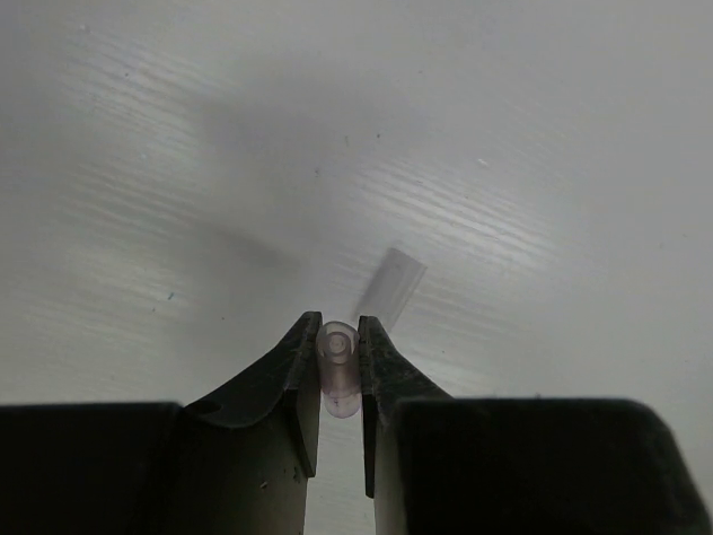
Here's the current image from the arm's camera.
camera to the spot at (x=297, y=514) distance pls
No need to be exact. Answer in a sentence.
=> From the look of it, the spot at (x=297, y=514) is 83 millimeters from the camera.
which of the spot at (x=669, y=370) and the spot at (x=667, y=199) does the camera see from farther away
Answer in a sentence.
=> Seen from the camera, of the spot at (x=669, y=370) and the spot at (x=667, y=199) the further one is the spot at (x=669, y=370).
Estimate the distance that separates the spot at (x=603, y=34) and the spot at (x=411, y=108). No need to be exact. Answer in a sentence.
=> The distance of the spot at (x=603, y=34) from the spot at (x=411, y=108) is about 90 millimeters.
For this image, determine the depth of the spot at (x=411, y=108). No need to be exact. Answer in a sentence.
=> The estimated depth of the spot at (x=411, y=108) from the camera is 176 millimeters.
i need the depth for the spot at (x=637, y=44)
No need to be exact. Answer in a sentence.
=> The spot at (x=637, y=44) has a depth from the camera of 189 millimeters.
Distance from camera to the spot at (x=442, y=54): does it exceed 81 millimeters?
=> Yes
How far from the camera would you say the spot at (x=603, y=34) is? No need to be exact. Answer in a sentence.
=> Looking through the camera, the spot at (x=603, y=34) is about 185 millimeters away.
